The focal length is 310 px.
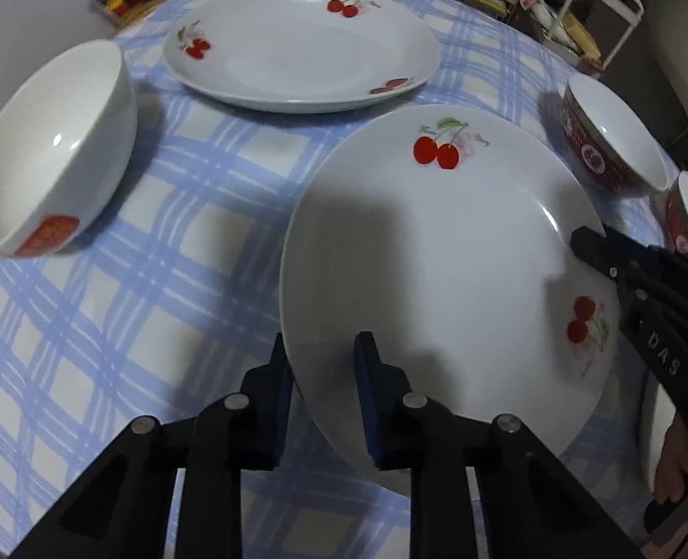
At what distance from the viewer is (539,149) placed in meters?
0.144

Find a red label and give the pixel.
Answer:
(48, 236)

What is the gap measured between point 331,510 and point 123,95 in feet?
0.708

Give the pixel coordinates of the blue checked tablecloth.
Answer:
(127, 313)

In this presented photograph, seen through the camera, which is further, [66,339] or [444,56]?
[444,56]

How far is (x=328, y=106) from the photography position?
142mm

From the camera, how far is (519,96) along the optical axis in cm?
18.7

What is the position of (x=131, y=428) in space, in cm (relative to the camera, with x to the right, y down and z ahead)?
(-5.4, 4.0, 6.0)

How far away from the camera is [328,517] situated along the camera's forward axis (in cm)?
11.3

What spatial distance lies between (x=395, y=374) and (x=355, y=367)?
0.076 feet

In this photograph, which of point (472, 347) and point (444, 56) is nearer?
point (472, 347)

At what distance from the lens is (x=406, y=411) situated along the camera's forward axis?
0.075 meters

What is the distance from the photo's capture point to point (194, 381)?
0.123 metres

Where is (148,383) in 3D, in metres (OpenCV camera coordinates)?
(-0.091, 0.051, 0.120)

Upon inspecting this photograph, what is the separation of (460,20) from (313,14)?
158mm

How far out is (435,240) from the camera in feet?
0.490

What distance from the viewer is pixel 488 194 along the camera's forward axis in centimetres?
15.8

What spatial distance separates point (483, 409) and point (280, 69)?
0.233 metres

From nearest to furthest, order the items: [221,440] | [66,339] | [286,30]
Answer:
[221,440]
[66,339]
[286,30]
